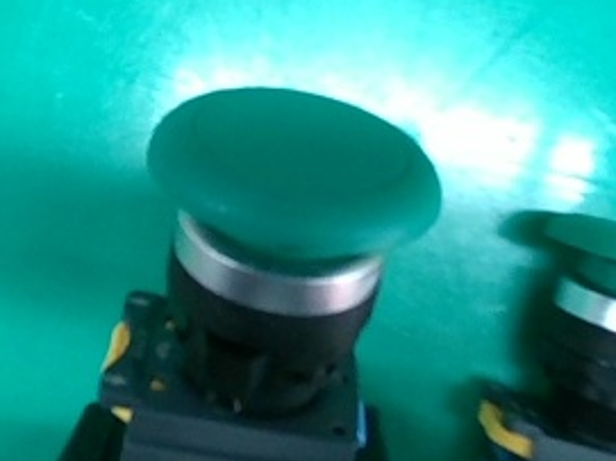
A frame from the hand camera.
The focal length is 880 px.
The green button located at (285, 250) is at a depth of 11.3cm.
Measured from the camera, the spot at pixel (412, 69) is 18.0cm away.
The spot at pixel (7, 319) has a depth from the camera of 18.2cm.
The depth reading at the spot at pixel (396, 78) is 18.0cm.
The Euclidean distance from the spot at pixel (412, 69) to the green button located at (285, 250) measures 8.0cm.
